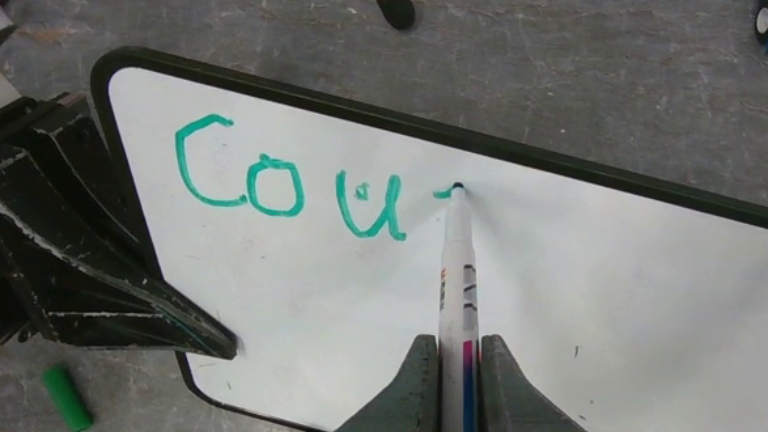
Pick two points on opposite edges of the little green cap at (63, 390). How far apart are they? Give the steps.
Real span ~ 4.4 cm
Edge pixels: (52, 366), (83, 431)
Span in the image = sqrt((83 - 52)**2 + (431 - 366)**2) = 72 px
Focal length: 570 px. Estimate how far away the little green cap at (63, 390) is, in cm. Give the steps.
Depth = focal length * real span / span in the image = 570 * 4.4 / 72 = 34.8 cm
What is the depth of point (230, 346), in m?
0.273
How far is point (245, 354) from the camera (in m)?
0.285
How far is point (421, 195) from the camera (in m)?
0.197
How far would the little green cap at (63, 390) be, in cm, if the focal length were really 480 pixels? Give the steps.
Depth = focal length * real span / span in the image = 480 * 4.4 / 72 = 29.3 cm
